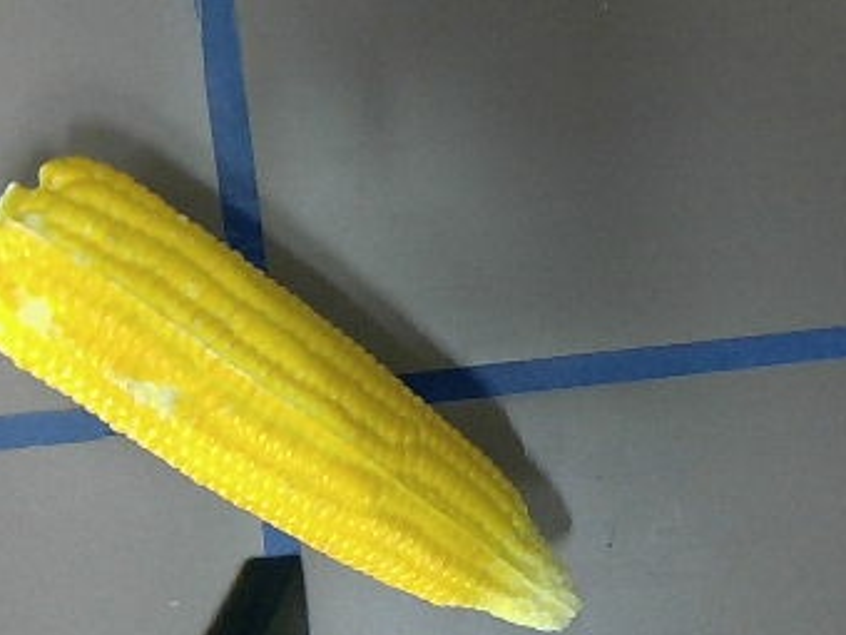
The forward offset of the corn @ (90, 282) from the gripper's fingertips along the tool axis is 4.2 inches.
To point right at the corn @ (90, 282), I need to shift 4.8 inches to the left and 0.7 inches up.
